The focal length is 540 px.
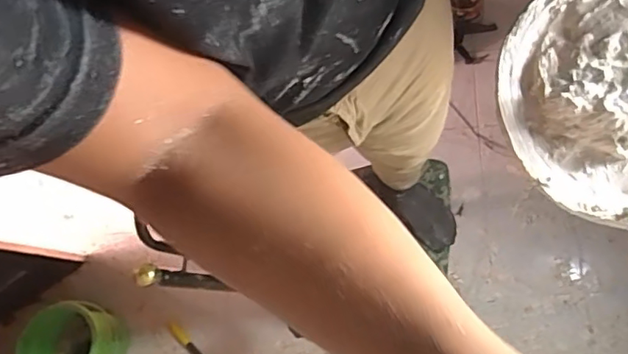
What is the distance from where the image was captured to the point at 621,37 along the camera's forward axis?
0.327 m

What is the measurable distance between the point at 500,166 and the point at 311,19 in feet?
5.684

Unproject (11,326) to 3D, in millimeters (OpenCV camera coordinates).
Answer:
(-1061, 538, 2277)

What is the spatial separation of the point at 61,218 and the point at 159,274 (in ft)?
4.667

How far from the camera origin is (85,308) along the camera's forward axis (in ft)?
6.331

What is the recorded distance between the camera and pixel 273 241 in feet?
0.918

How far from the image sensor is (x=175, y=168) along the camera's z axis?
0.963 feet

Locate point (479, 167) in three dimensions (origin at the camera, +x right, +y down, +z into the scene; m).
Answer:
(0.640, -0.037, 2.023)

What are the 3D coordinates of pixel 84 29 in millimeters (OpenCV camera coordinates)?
(-95, -64, 259)

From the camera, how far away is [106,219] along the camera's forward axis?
2.241 m

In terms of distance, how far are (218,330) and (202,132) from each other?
6.065 feet

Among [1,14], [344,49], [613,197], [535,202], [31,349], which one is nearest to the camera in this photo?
[1,14]

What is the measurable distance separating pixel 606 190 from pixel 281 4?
0.774 ft

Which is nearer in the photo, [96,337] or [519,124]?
[519,124]

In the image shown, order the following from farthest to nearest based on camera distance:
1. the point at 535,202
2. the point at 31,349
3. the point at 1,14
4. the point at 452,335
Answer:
the point at 31,349 > the point at 535,202 > the point at 452,335 > the point at 1,14

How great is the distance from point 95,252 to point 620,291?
75.24 inches

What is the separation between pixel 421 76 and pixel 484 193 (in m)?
1.527

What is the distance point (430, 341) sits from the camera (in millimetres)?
254

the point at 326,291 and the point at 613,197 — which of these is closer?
the point at 326,291

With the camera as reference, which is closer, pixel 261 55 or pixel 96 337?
pixel 261 55

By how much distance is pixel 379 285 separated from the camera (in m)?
0.270

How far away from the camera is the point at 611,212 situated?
0.321 metres

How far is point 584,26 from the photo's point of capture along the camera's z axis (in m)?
0.340
